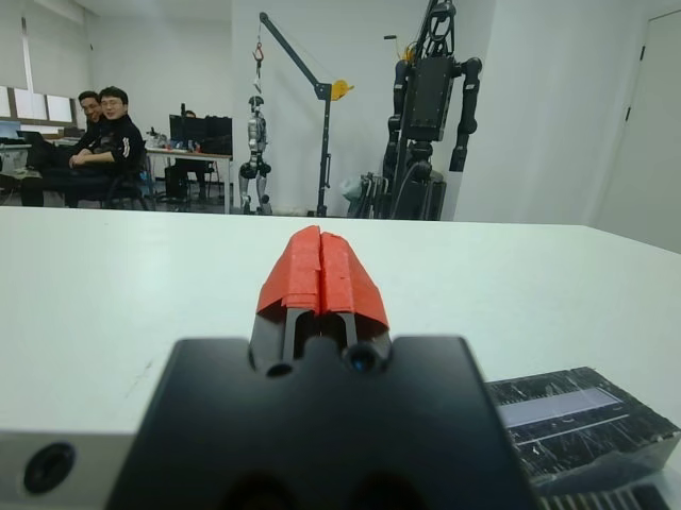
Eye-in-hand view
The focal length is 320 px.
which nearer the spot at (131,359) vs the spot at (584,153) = spot at (131,359)
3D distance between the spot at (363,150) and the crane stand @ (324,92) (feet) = 2.2
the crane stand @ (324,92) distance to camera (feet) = 10.0
